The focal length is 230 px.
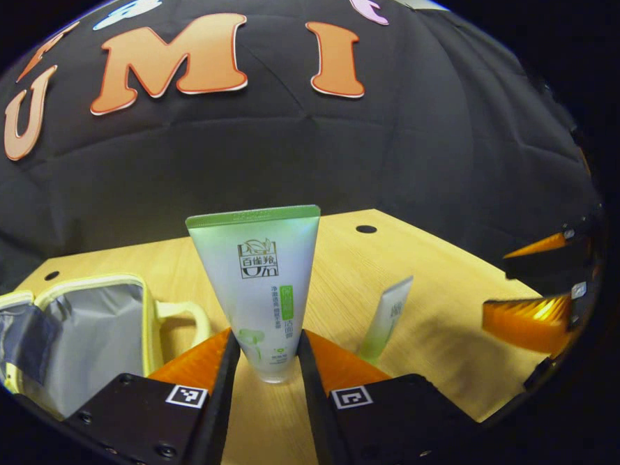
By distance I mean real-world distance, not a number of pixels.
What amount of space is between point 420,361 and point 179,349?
0.294 m

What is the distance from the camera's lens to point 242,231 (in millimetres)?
74

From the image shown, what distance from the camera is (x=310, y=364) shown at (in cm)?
9.6

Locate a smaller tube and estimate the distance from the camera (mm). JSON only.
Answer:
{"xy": [388, 318], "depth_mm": 162}

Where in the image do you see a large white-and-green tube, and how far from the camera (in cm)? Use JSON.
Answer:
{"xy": [260, 287], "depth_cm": 8.5}

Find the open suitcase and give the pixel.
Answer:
(88, 330)

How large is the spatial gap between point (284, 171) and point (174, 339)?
1.520 ft

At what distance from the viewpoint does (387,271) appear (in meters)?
0.391

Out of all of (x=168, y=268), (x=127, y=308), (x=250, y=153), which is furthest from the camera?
(x=250, y=153)

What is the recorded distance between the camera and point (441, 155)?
0.671 metres

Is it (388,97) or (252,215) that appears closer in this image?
(252,215)

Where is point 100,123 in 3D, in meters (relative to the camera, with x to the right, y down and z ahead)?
(-0.466, -0.302, 0.279)

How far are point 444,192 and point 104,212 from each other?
1.117m

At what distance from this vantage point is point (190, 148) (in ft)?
1.376

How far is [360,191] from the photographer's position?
63.7 cm

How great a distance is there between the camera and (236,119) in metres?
0.431

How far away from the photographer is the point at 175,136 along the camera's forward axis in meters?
0.389

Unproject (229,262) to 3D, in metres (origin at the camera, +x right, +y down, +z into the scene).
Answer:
(-0.030, 0.013, 0.079)

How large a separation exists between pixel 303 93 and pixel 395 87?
32.1cm

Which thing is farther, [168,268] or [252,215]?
[168,268]
